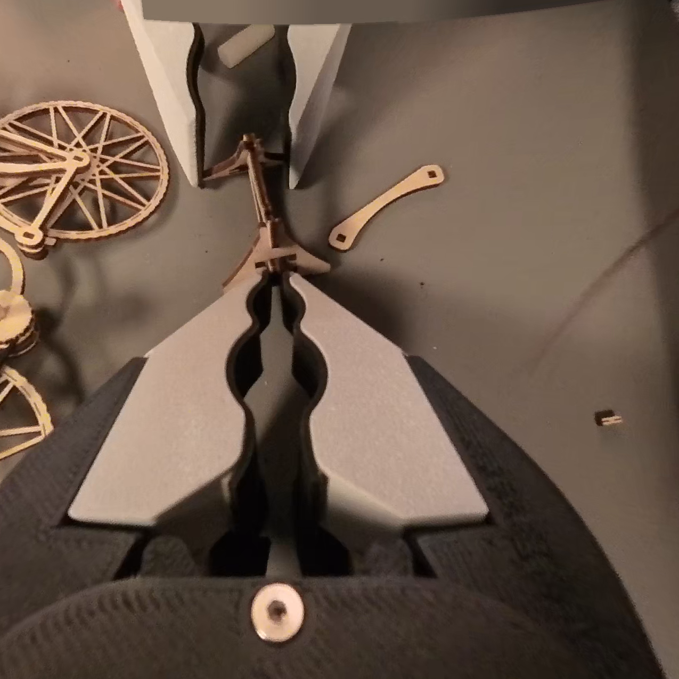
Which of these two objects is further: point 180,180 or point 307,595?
point 180,180

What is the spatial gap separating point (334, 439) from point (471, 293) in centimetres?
10.7

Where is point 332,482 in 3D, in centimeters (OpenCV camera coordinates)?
(-0.2, 2.3, 7.1)

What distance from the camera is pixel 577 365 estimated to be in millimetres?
164

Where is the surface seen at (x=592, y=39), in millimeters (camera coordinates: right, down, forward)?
(115, -140, 211)

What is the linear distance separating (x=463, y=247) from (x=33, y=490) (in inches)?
6.14

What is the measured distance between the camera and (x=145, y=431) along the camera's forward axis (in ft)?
0.244

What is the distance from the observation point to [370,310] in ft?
0.522

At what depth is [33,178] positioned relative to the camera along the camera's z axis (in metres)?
0.138

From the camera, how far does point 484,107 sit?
0.192 metres

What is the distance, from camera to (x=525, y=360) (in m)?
0.162

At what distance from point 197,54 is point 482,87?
12.5cm

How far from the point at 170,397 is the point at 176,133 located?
0.359 feet

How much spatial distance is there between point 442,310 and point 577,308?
1.95 inches

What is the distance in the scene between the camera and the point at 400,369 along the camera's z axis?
96 millimetres

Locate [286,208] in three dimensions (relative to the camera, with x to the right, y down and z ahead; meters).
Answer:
(-0.022, -0.052, 0.166)

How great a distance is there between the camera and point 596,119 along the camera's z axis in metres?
0.198

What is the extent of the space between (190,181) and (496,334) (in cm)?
13.0

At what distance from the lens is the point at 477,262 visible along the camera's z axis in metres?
0.170
